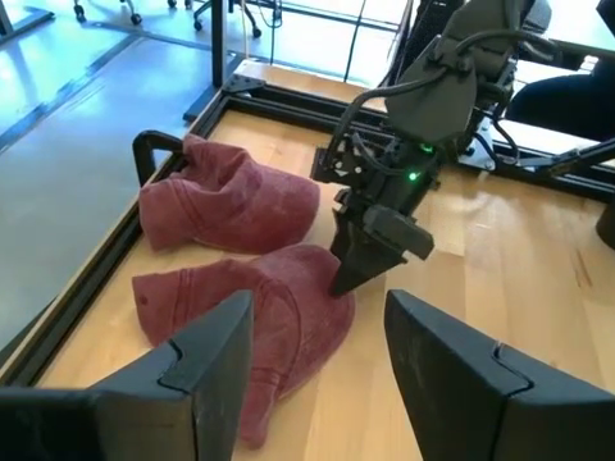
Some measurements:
Find the depth of the spot at (467, 272).
=> 0.516 meters
Tell me how far it is between the spot at (364, 88) and the spot at (559, 195).
=> 0.370 meters
For the log: distance between the spot at (468, 238) and the spot at (467, 272)?
=> 0.060 meters
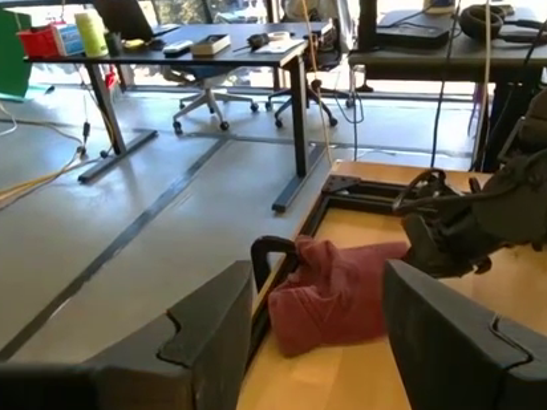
Find the depth of the spot at (369, 72).
=> 1.072 meters
Tell me how far it is between the spot at (369, 72) and the spot at (144, 288).
=> 1.386 meters
For the log: distance between the spot at (271, 130) and the spot at (159, 174)?
=> 0.914 meters
